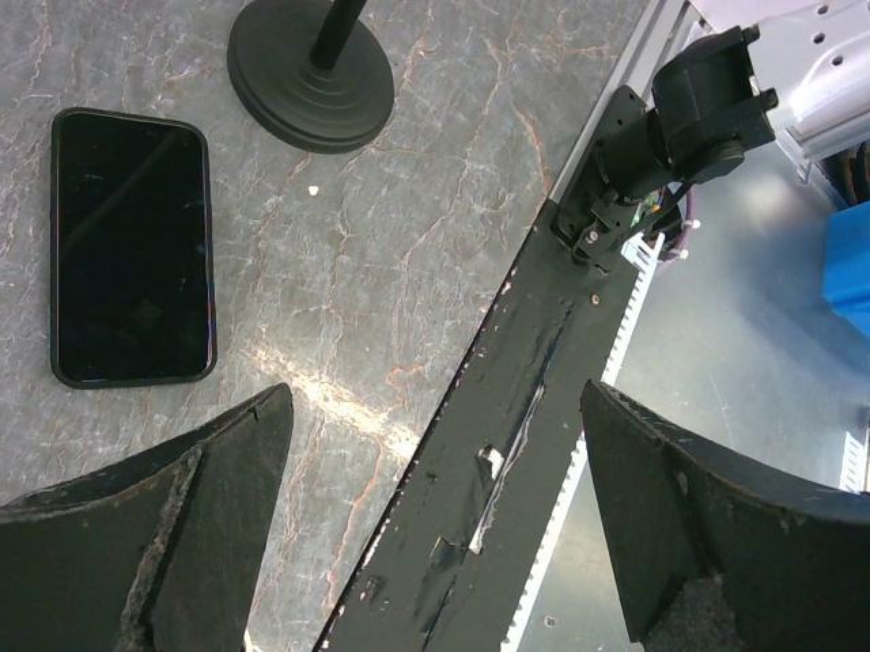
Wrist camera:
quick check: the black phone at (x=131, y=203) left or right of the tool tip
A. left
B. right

A. left

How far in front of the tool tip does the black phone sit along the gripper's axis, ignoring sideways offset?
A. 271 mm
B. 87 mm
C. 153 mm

C. 153 mm

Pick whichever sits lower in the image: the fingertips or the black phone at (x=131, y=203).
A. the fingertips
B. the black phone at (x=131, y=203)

A. the fingertips

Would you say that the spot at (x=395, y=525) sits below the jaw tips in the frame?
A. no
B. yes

B. yes

